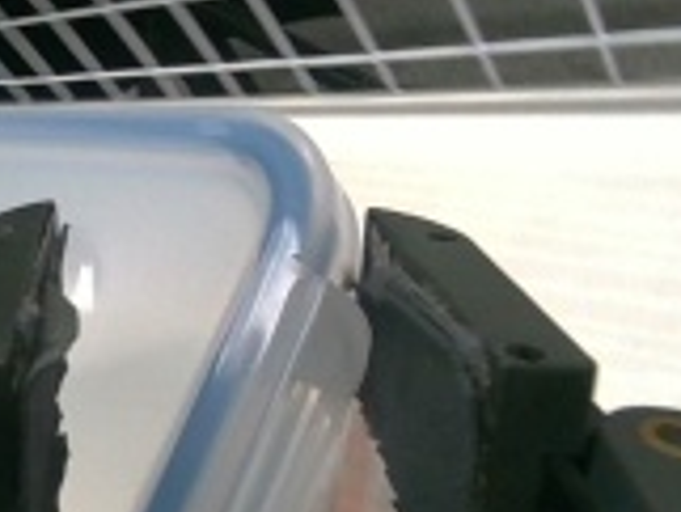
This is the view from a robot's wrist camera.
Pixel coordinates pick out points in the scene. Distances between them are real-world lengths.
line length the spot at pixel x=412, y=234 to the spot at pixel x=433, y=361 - 2.2cm.
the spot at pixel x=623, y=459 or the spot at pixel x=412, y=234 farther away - The spot at pixel x=412, y=234.
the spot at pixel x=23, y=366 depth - 7.9cm.
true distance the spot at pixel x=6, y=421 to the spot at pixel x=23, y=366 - 0.6cm.
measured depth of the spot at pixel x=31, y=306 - 8.7cm.
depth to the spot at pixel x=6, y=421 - 7.4cm.
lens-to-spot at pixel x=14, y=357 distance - 7.7cm.
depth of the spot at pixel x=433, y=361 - 9.1cm.
